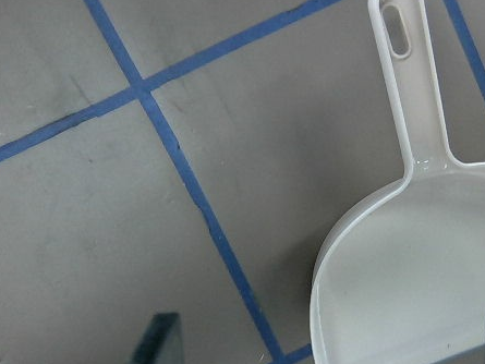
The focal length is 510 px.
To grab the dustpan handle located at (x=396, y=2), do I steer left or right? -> right
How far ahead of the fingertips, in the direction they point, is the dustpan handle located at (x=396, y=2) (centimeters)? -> 22.9
